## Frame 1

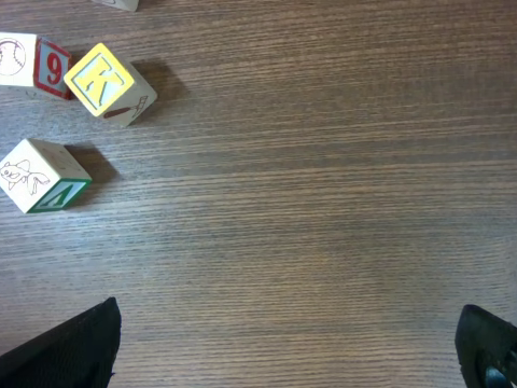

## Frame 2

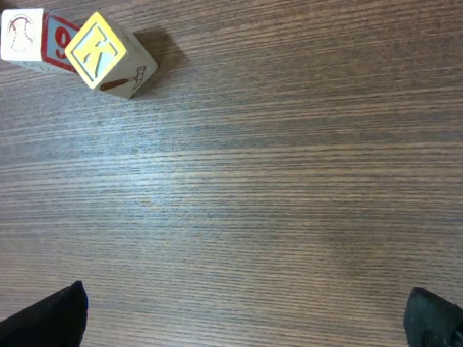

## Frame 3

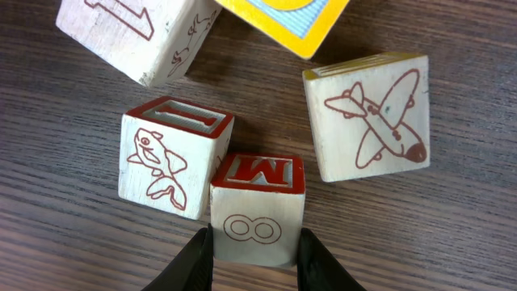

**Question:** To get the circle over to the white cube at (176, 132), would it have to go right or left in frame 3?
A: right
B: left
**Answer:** B

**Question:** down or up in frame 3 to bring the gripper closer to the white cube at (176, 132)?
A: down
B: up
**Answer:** B

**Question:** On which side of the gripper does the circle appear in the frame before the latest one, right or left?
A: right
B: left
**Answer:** B

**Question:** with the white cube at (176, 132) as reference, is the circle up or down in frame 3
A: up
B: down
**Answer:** B

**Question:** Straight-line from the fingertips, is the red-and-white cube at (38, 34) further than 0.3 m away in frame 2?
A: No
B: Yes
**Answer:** A

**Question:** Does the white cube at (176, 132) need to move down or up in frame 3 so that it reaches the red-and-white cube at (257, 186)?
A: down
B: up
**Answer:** A

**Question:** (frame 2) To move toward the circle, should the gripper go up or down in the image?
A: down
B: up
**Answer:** B

